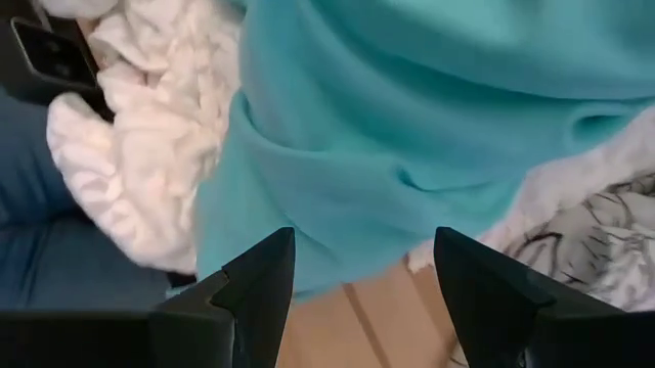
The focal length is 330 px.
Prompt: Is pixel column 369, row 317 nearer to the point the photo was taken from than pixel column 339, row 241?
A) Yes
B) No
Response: B)

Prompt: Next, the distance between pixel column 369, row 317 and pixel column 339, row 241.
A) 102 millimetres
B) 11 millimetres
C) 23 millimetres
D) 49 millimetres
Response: A)

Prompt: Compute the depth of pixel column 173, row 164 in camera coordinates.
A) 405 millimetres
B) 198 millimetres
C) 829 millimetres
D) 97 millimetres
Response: B)

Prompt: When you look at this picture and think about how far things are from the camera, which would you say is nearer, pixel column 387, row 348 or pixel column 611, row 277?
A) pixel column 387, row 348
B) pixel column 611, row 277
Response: B)

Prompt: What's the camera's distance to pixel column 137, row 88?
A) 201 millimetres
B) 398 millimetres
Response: A)

